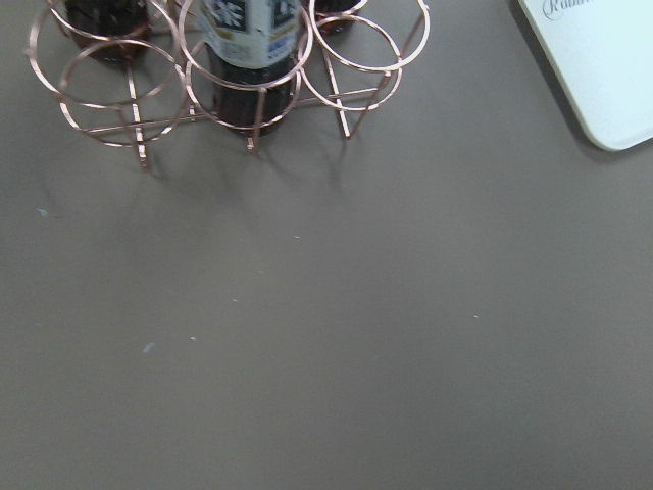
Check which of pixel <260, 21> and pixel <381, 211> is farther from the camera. Pixel <381, 211> is further away.
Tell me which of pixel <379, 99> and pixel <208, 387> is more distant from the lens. I think pixel <379, 99>.
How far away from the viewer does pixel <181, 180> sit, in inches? It's 15.8 inches away.
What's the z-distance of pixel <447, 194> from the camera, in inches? Depth: 17.6 inches.
